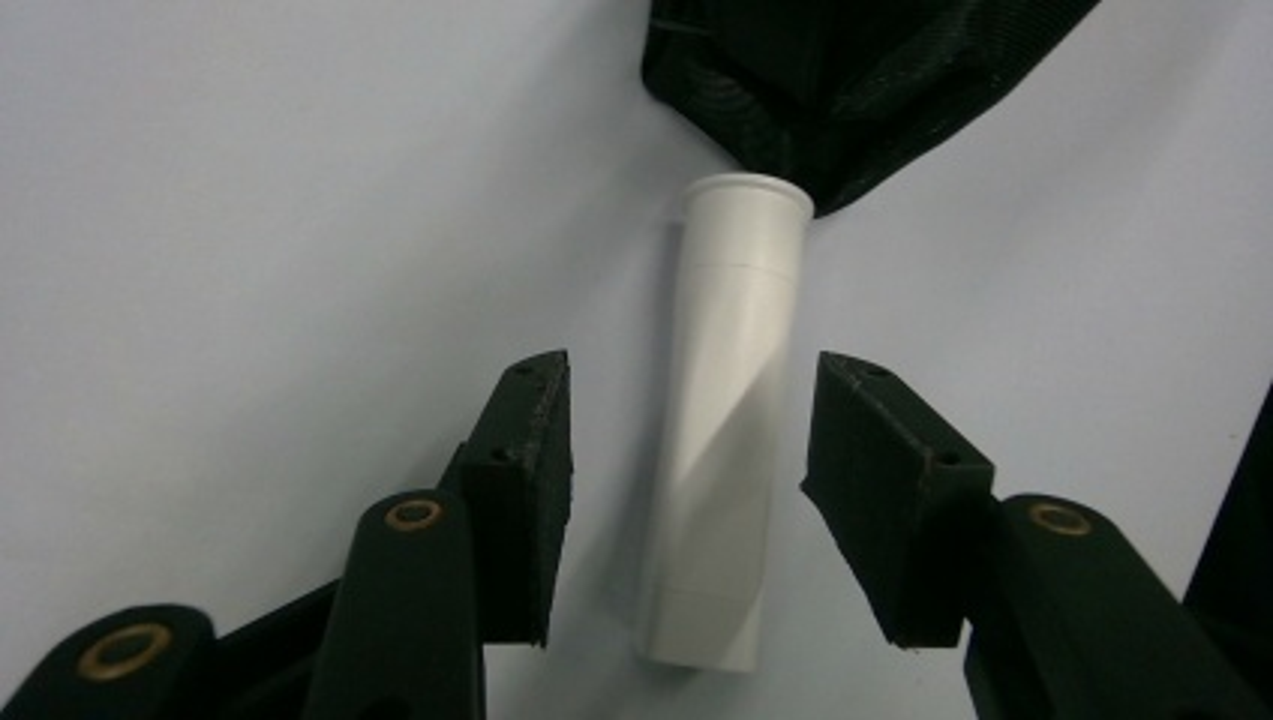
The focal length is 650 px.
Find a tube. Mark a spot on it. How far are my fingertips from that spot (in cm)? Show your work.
Where the fingertips would meet: pixel (692, 403), depth ≈ 11.4 cm
Tube: pixel (722, 436), depth ≈ 11.9 cm
Forward = object depth - fingertip depth = 11.9 - 11.4 = 0.5 cm
Right of the fingertips ≈ 0.6 cm
Down from the fingertips ≈ 0.6 cm
Total distance = √(forward² + right² + down²) = √(0.5² + 0.6² + 0.6²) = 1.0 cm
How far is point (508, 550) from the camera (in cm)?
7.0
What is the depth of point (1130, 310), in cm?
15.6
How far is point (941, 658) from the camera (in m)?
0.13
